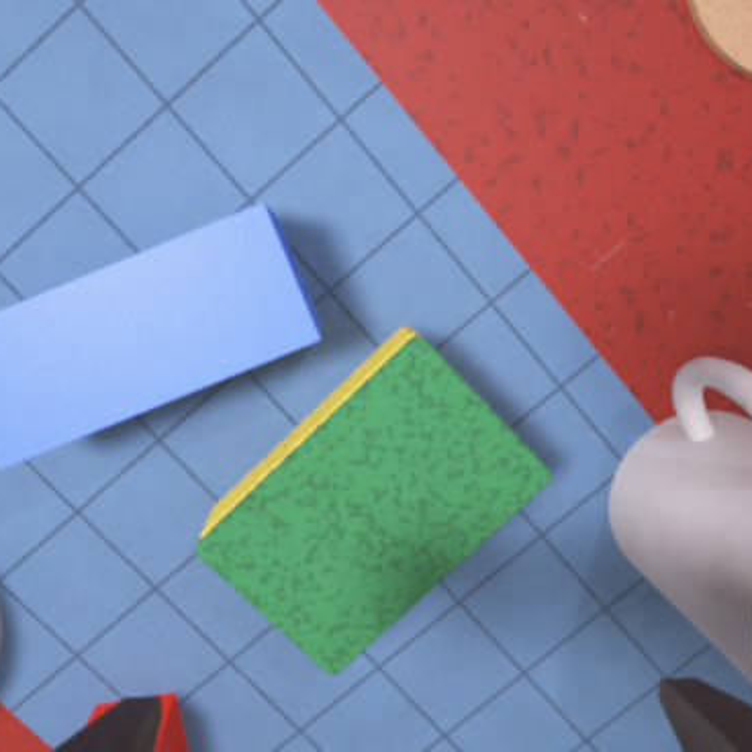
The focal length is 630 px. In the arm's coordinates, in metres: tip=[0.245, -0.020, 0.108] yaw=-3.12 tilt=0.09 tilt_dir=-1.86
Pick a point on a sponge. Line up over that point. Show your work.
Sponge: pixel (370, 501)
Where the gripper would land: (367, 472)
Error right in the image ≈ 0.002 m
Error up in the image ≈ -0.010 m
Image right, in the arm's axes = (cos(yaw), sin(yaw)) = (cos(-3.12), sin(-3.12)) = (-1.000, -0.022)
Image up, in the arm's axes = (-sin(yaw), cos(yaw)) = (0.022, -1.000)
Move = error right × image right + error up × image up = 0.002 × (-1.000, -0.022) + (-0.010) × (0.022, -1.000) = (-0.002, 0.010) m
Target = tip + move = (0.245, -0.020) + (-0.002, 0.010) = (0.243, -0.010) m
Distance to move = √((-0.002)² + 0.010²) = 0.010 m
Lined up already (within 0.02 m)? 0.010 < 0.02, so yes
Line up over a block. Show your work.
Block: pixel (131, 336)
Where the gripper would land: (367, 472)
Error right in the image ≈ -0.074 m
Error up in the image ≈ 0.054 m
Image right, in the arm's axes = (cos(yaw), sin(yaw)) = (cos(-3.12), sin(-3.12)) = (-1.000, -0.022)
Image up, in the arm's axes = (-sin(yaw), cos(yaw)) = (0.022, -1.000)
Move = error right × image right + error up × image up = -0.074 × (-1.000, -0.022) + 0.054 × (0.022, -1.000) = (0.075, -0.052) m
Target = tip + move = (0.245, -0.020) + (0.075, -0.052) = (0.320, -0.072) m
Distance to move = √(0.075² + (-0.052)²) = 0.091 m
Lined up already (within 0.02 m)? 0.091 ≥ 0.02, so no
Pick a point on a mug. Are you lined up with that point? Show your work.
Mug: pixel (744, 534)
Where the gripper would land: (367, 472)
Error right in the image ≈ 0.112 m
Error up in the image ≈ -0.010 m
Image right, in the arm's axes = (cos(yaw), sin(yaw)) = (cos(-3.12), sin(-3.12)) = (-1.000, -0.022)
Image up, in the arm's axes = (-sin(yaw), cos(yaw)) = (0.022, -1.000)
Move = error right × image right + error up × image up = 0.112 × (-1.000, -0.022) + (-0.010) × (0.022, -1.000) = (-0.112, 0.008) m
Target = tip + move = (0.245, -0.020) + (-0.112, 0.008) = (0.133, -0.012) m
Distance to move = √((-0.112)² + 0.008²) = 0.112 m
Lined up (within 0.02 m)? 0.112 ≥ 0.02, so no
